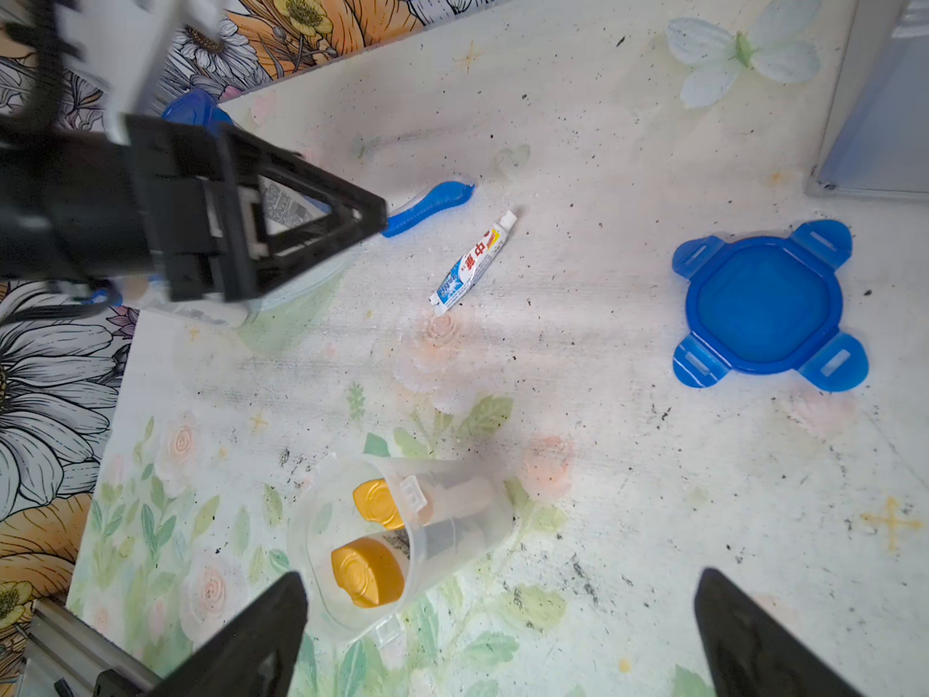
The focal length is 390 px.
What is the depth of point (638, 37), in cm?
33.2
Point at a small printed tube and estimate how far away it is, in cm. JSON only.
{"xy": [467, 272], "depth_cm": 34.8}
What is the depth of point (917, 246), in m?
0.234
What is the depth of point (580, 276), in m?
0.317
